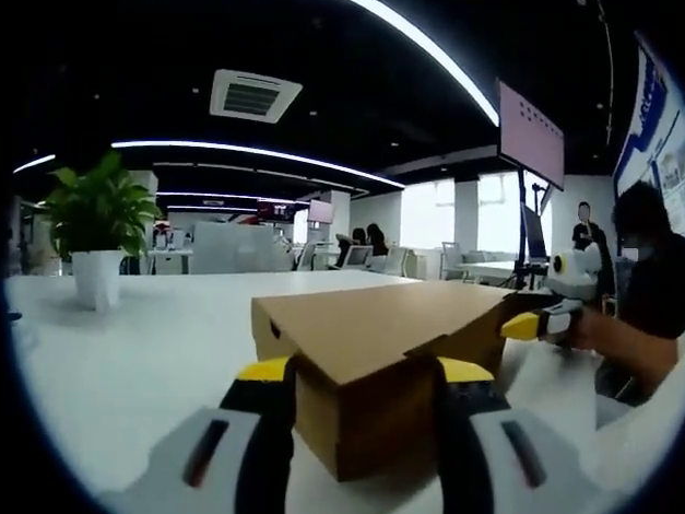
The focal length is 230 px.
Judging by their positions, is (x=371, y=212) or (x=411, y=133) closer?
(x=411, y=133)

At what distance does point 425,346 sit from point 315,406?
0.222 ft

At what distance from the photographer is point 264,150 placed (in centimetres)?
366.7

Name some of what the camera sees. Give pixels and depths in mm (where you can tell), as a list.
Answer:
- potted plant (95, 231)
- wall-mounted screen (530, 136): 645 mm

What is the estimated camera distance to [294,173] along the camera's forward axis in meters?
5.397

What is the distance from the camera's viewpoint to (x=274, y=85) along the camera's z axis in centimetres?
180.1

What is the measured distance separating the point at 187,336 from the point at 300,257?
2.483 metres

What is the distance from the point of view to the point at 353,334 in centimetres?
13.0

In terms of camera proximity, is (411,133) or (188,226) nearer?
(411,133)

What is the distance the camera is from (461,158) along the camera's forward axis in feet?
12.783

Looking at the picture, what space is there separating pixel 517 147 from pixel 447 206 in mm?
4958

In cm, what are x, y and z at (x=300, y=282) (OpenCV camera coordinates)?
(-15.3, 9.3, 83.2)

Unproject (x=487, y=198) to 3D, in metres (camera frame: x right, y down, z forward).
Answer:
(3.244, -1.347, 4.322)

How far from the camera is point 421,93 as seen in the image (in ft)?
7.507

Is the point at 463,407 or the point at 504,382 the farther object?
the point at 504,382

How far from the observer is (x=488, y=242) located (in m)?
4.294

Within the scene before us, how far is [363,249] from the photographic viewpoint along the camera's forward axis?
3272 mm

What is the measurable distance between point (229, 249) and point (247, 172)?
15.675ft
